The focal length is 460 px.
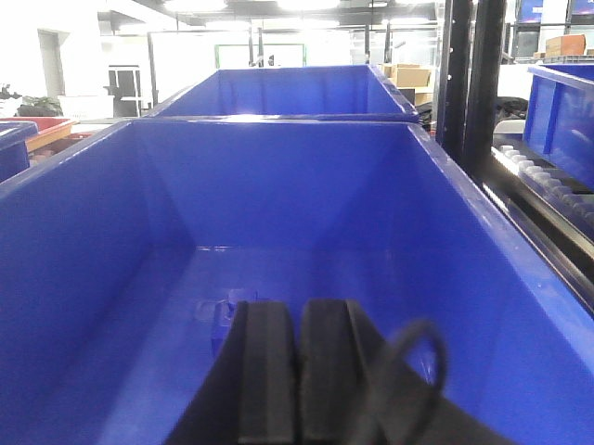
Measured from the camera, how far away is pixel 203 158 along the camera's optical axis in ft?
1.811

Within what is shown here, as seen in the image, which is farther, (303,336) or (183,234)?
(183,234)

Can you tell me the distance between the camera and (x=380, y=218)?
0.564 metres

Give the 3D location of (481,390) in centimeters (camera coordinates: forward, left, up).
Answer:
(27.8, -11.0, -11.0)

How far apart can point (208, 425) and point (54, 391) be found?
1.205 ft

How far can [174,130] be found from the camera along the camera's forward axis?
0.542m

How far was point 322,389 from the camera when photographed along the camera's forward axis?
0.081 metres

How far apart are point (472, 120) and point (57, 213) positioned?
72.7 centimetres

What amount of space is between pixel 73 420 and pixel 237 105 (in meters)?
0.747

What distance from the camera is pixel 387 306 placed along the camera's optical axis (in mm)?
475

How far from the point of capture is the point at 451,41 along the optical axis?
0.839 meters

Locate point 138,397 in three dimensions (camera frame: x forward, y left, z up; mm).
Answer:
(369, 125, -151)

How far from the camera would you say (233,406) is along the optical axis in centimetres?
7.7

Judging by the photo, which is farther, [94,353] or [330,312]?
[94,353]

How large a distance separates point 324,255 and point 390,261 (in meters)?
0.080

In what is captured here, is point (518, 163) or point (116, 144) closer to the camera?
point (116, 144)

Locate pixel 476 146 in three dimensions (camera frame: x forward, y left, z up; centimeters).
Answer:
(86.8, -33.8, 11.5)

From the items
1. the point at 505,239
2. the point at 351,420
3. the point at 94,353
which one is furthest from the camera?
the point at 94,353

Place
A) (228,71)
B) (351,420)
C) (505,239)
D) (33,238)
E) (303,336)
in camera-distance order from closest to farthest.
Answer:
(351,420), (303,336), (505,239), (33,238), (228,71)

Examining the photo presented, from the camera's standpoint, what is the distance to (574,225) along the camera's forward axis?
64.0cm

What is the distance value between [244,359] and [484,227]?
22.4 centimetres

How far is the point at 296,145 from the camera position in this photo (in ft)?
1.778

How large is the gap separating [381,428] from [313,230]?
1.662ft
